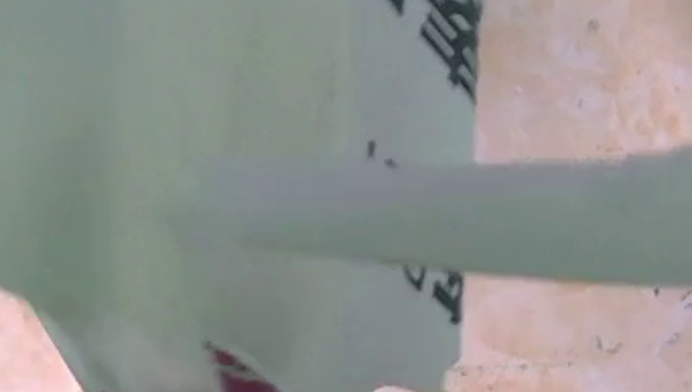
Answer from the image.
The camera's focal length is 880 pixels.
Q1. How far off is the surface at (516, 47) from whoever took this picture? Use millimetres. Tell me briefly.
A1. In camera coordinates, the surface at (516, 47) has a depth of 365mm.

Q2. The surface at (205, 370) from the surface at (35, 344), distance? Use millimetres. Tell me briefly.
A2. As the crow flies, the surface at (205, 370) to the surface at (35, 344) is 295mm.

Q3. In the actual world, the surface at (563, 348) is how far from the surface at (516, 47)? Use millimetres. Tell me briefly.
A3. Between the surface at (563, 348) and the surface at (516, 47), the distance is 138mm.

